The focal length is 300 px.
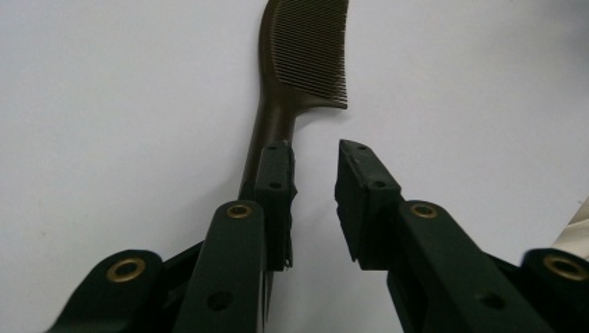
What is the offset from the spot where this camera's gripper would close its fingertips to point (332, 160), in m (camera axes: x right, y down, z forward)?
(0.009, -0.005, 0.039)

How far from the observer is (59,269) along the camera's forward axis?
112 mm

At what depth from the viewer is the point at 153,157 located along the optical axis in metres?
0.137

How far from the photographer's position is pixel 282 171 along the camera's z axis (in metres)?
0.089

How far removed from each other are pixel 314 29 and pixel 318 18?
0.039 feet

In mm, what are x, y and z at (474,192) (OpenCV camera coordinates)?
(92, 13, 154)

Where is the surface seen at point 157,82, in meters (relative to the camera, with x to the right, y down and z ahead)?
(-0.071, -0.044, 0.156)

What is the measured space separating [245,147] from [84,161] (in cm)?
7.1

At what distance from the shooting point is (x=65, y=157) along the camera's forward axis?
0.432ft

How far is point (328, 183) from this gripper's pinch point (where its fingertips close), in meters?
0.034

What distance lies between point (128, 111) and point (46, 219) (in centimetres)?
5.8

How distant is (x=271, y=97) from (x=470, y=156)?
11.2 cm

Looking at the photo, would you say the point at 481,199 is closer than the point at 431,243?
No

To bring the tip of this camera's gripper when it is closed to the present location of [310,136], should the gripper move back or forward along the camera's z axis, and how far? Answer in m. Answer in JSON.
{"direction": "forward", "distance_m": 0.043}

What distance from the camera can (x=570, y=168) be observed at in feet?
0.560

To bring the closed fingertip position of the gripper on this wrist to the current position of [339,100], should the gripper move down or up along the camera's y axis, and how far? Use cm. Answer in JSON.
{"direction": "up", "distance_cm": 3.7}

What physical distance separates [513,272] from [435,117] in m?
0.124

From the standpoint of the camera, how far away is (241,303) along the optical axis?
0.051m

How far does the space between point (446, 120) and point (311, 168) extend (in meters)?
0.088

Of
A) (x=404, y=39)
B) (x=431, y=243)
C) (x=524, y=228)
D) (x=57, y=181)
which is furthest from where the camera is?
(x=404, y=39)

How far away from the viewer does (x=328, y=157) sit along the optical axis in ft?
0.495

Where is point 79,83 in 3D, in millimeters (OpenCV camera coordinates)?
(-107, -41, 149)

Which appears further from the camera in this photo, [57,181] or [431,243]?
[57,181]

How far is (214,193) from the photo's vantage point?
0.441ft

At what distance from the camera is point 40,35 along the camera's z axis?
15.8cm

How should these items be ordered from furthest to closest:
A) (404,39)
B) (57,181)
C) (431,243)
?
(404,39) → (57,181) → (431,243)

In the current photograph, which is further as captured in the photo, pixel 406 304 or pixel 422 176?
pixel 422 176
